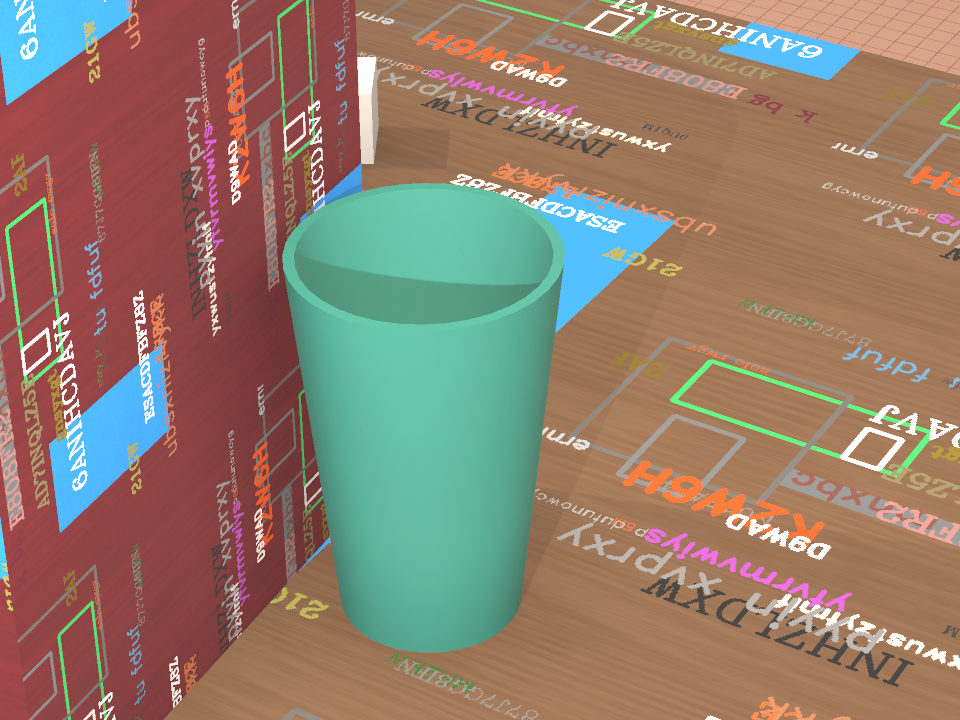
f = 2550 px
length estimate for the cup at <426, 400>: 12.6cm
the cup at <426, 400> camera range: 63.9cm
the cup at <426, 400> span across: 6.2cm
